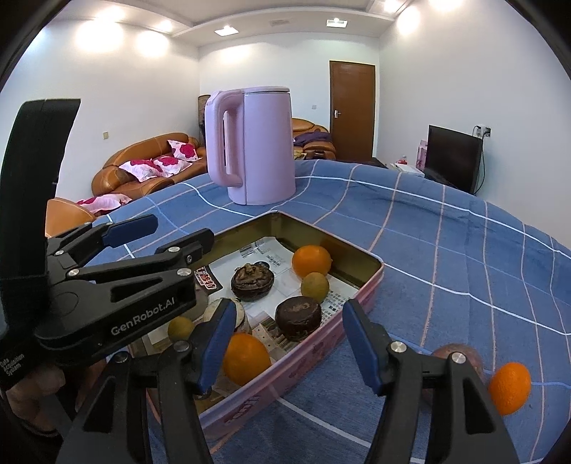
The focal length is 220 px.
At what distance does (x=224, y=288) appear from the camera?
21.4cm

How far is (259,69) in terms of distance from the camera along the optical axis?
3.134 metres

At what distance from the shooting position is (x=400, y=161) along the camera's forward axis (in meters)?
2.016

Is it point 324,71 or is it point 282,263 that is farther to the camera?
point 324,71

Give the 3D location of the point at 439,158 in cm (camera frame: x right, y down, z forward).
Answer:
(129.8, -74.3, 143.4)

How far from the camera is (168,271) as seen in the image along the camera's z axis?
0.299 feet

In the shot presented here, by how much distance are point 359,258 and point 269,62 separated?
177.26 inches

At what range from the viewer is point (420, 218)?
30.7cm

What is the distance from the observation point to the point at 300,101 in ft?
11.296

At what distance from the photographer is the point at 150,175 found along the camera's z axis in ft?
5.869

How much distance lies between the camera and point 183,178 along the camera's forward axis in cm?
204.4

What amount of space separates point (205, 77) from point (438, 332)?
196.76 inches

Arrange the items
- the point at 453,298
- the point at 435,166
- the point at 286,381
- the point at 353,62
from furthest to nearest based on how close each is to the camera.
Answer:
the point at 353,62, the point at 435,166, the point at 453,298, the point at 286,381

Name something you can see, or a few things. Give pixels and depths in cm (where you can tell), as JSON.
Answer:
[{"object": "brownish fruit", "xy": [474, 356]}, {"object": "pink-walled tin tray", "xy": [321, 342], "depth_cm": 12.9}]

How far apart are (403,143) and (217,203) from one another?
3.048m

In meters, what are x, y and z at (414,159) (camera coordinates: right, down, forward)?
(1.571, -1.068, 2.251)

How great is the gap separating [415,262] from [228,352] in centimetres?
23.3
